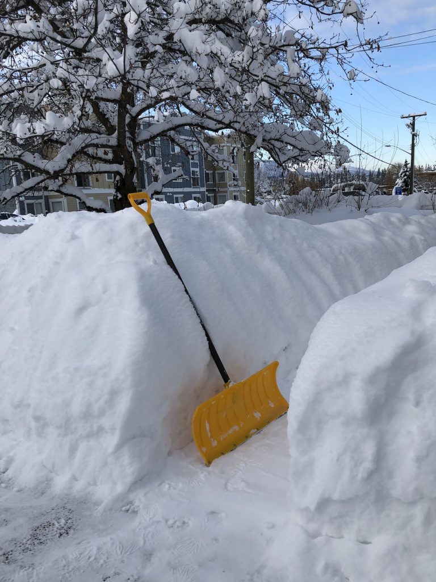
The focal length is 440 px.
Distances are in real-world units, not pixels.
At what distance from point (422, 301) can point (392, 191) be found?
31864 millimetres

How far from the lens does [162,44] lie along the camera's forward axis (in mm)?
6887

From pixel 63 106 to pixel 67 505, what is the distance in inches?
304

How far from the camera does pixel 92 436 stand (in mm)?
2826

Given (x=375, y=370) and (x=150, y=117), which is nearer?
(x=375, y=370)

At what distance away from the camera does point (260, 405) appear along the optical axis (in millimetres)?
3404

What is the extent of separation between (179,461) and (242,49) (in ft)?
20.9

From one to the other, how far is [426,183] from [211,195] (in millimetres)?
23789

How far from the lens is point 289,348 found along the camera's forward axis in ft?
12.7

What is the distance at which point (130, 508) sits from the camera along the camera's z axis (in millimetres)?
2484

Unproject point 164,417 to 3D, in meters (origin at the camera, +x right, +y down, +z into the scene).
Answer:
(-0.37, 0.86, 2.98)

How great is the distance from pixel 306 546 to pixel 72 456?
1.58 metres

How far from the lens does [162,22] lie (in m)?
6.94

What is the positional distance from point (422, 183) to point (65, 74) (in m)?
49.9

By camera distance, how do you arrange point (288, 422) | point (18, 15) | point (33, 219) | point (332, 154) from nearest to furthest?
point (288, 422) < point (18, 15) < point (332, 154) < point (33, 219)

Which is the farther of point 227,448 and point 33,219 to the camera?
point 33,219

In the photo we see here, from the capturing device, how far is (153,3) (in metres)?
6.76

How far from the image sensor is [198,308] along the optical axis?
3.50 meters

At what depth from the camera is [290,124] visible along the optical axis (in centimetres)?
812

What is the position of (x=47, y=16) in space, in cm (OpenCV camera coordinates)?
(-258, -416, 662)

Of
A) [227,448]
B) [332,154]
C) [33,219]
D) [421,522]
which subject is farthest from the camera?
[33,219]
